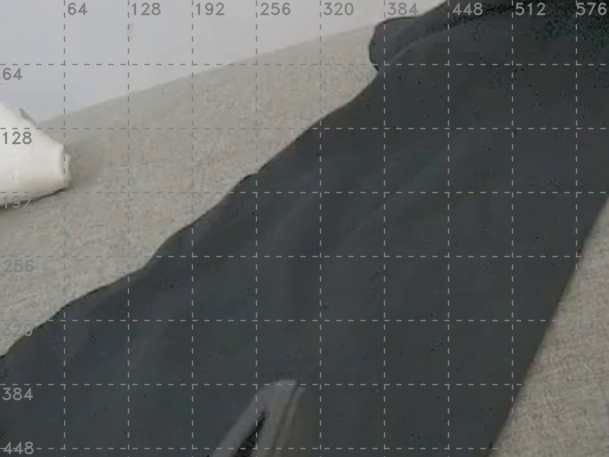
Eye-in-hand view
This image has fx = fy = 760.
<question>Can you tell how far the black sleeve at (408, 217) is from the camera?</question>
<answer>229 millimetres.</answer>
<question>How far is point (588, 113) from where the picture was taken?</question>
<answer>247 millimetres.</answer>
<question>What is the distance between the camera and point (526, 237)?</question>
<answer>209 millimetres.</answer>
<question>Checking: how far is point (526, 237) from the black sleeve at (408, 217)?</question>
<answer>38 millimetres.</answer>
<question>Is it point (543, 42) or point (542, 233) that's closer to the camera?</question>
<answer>Point (542, 233).</answer>
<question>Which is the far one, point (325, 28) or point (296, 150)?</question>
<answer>Point (325, 28).</answer>
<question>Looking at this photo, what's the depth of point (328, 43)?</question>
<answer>411 millimetres.</answer>
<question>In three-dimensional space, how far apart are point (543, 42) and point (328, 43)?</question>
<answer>165 millimetres.</answer>
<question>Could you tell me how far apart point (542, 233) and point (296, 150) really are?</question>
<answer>100 millimetres.</answer>
